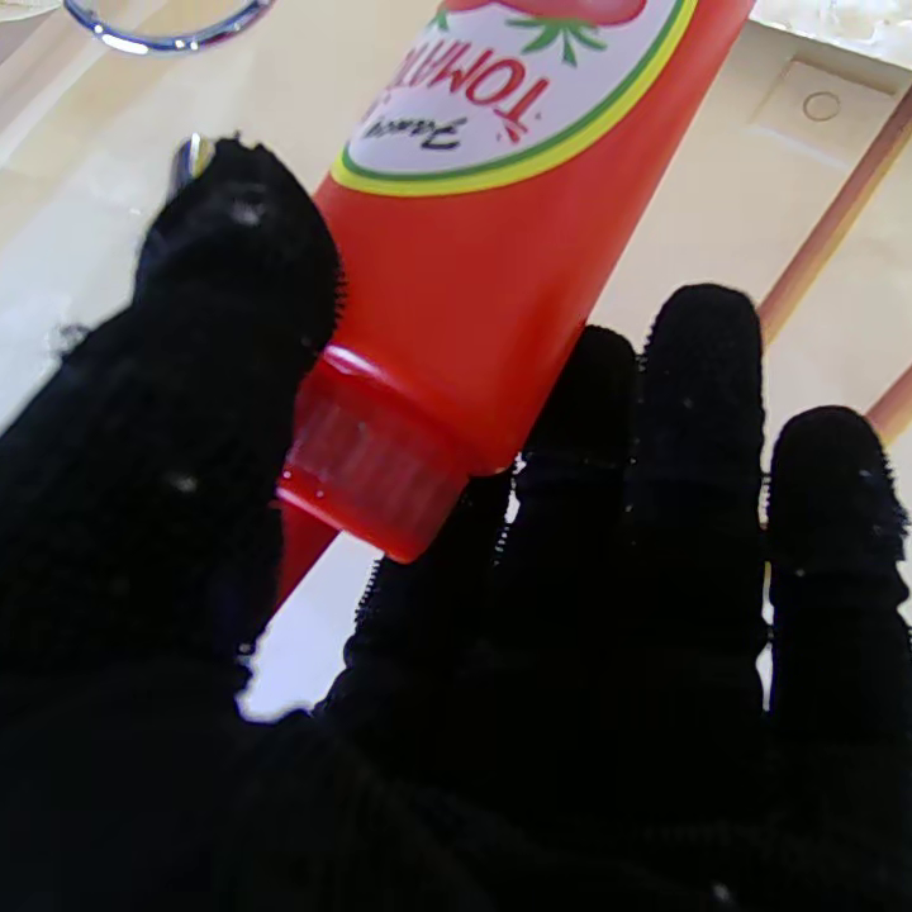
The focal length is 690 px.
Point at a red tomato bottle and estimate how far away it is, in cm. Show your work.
Location: (481, 198)
Opposite edges: (340, 157), (599, 294)
Span in the image = √((599 - 340)² + (294 - 157)²) = 293 px
Real span ≈ 4.9 cm
Distance = focal length · real span / span in the image = 690 · 4.9 / 293 = 11.5 cm
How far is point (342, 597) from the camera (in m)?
0.25
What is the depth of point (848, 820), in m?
0.10
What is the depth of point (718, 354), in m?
0.11
